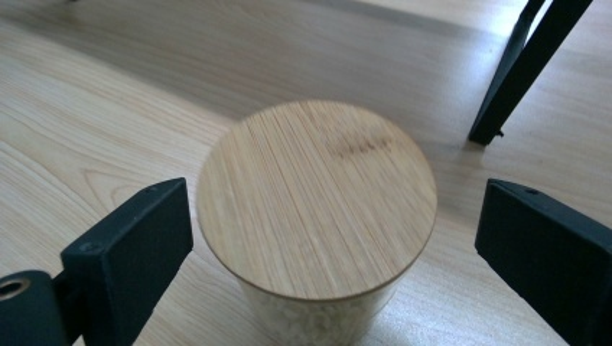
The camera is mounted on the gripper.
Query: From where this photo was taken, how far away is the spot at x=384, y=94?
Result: 226 millimetres.
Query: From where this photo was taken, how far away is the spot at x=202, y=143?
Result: 206 millimetres.
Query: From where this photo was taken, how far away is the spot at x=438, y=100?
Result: 222 millimetres.
